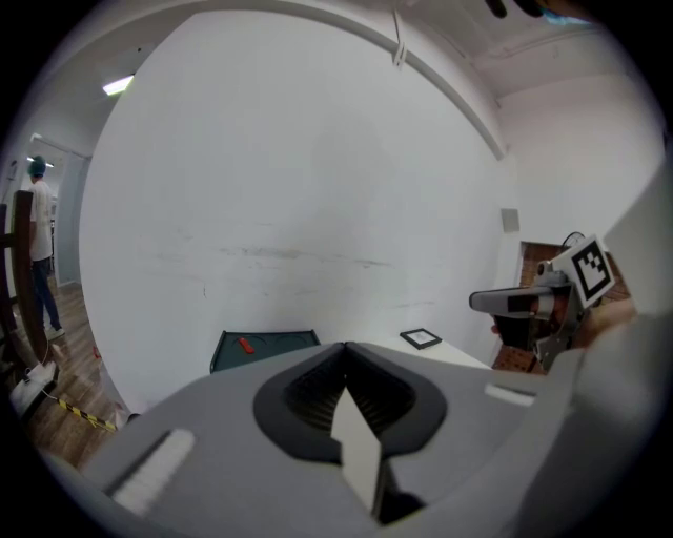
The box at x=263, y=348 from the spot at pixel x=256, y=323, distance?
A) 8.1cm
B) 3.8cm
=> A
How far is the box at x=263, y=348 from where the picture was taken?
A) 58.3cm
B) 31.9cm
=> B
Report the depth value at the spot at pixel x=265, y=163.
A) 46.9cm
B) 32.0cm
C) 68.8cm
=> B
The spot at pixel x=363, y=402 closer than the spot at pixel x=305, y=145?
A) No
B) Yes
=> B
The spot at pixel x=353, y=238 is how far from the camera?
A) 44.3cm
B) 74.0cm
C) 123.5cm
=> A
